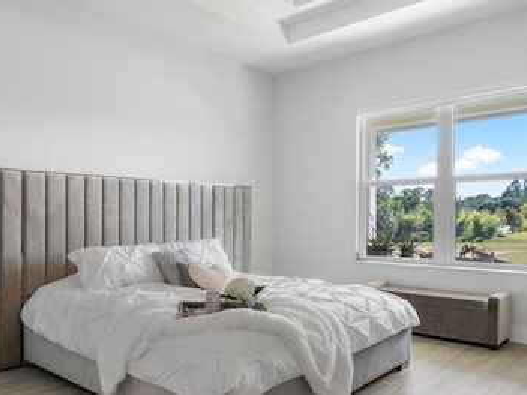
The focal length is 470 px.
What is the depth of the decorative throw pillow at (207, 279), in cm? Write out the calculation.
Endpoints: (187, 271), (232, 274)
Physical size ≈ 33.8 cm
Apparent size = √((232 - 187)² + (274 - 271)²) = 45 px
Distance = focal length · physical size / apparent size = 470 · 33.8 / 45 = 353.0 cm
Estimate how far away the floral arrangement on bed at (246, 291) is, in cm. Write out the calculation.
Endpoints: (225, 286), (259, 303)
Physical size ≈ 20.6 cm
Apparent size = √((259 - 225)² + (303 - 286)²) = 38 px
Distance = focal length · physical size / apparent size = 470 · 20.6 / 38 = 254.8 cm
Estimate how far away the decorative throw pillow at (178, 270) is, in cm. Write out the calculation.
Endpoints: (153, 258), (198, 258)
Physical size ≈ 35.5 cm
Apparent size = 198 - 153 = 45 px
Distance = focal length · physical size / apparent size = 470 · 35.5 / 45 = 370.8 cm
